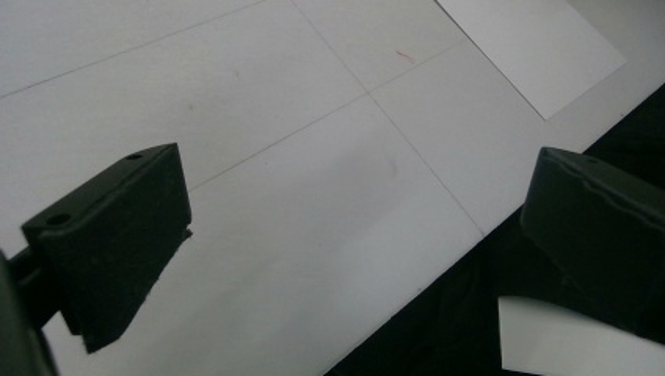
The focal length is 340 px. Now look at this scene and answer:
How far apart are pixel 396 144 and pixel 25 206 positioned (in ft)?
0.61

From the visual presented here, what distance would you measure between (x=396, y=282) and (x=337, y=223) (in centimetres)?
4.2

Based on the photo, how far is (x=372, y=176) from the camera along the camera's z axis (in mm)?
190

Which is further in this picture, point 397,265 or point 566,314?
point 566,314

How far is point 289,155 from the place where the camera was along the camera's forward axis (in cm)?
18.6

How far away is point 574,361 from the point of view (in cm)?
19.5

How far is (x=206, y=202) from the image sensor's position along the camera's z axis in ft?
0.55

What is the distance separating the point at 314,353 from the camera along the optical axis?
0.15m

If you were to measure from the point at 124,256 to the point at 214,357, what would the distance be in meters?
0.10

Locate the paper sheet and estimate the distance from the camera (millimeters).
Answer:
(535, 47), 248 millimeters

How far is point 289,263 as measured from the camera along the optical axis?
16.5 cm

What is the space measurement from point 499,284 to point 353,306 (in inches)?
4.11

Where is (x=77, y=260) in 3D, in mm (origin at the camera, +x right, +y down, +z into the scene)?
(-41, 12, 54)

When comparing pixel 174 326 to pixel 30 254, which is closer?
pixel 30 254

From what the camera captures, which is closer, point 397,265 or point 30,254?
point 30,254

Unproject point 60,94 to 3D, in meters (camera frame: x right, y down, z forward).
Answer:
(-0.142, -0.049, 0.175)

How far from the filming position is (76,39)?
0.19m

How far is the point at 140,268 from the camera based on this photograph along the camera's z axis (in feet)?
0.23
